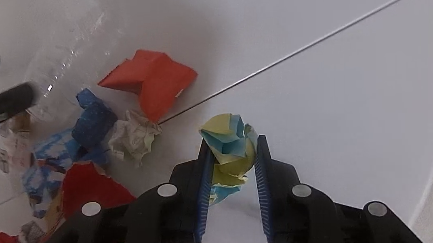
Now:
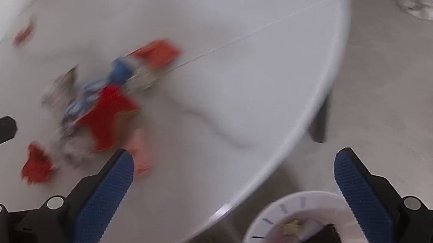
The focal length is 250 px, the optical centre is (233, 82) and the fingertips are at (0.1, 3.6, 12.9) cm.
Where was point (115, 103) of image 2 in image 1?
[93, 189]
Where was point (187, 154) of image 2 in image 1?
out of view
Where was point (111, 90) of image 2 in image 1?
[82, 168]
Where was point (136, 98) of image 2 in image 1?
[127, 174]
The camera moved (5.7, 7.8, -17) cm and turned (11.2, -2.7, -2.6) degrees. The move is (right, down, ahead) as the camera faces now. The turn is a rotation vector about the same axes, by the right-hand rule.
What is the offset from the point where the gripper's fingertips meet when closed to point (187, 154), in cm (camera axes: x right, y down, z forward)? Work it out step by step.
Same point in image 1: out of view, so can't triangulate
Depth by eye: about 28.0 cm
Right of the camera: about -5.3 cm
Down from the camera: about 8.5 cm
Offset = (right, down, depth) - fingertips = (-5.3, 8.5, 28.0) - (0.1, 3.6, 12.9) = (-5.4, 4.9, 15.1) cm
Between the fingers? no
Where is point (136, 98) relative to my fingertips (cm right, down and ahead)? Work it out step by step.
Same point in image 1: (127, 174)
Lens distortion: significant, but it mostly cancels in the depth
With the camera's turn undone = (127, 174) rotated by (-11.2, 2.7, 2.6) degrees = (126, 227)
Shift in y = 227 - 98 = 129 px
Pixels from centre = 227 - 82 = 145 px
Depth = (focal length * move down - pixels from centre * move ahead) / shift = (250 * 7.8 - 145 * (-17)) / 129 = (1950 - (-2465)) / 129 = 4415 / 129 = 34.2 cm
Right of the camera: about -13.9 cm
Down from the camera: about 2.4 cm
Offset = (right, down, depth) - fingertips = (-13.9, 2.4, 34.2) - (0.1, 3.6, 12.9) = (-14.0, -1.2, 21.3) cm
Between the fingers? no
